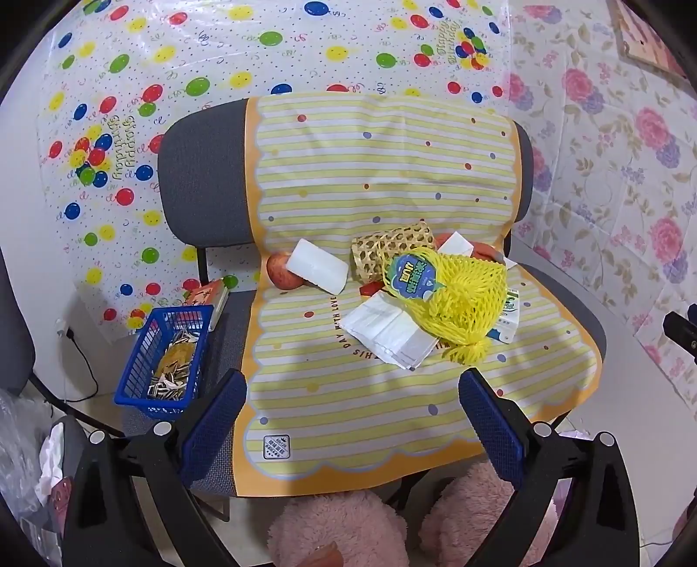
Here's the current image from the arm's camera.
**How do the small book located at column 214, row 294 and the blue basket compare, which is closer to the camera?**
the blue basket

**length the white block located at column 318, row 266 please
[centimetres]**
10.1 cm

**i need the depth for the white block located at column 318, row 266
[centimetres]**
43.4 cm

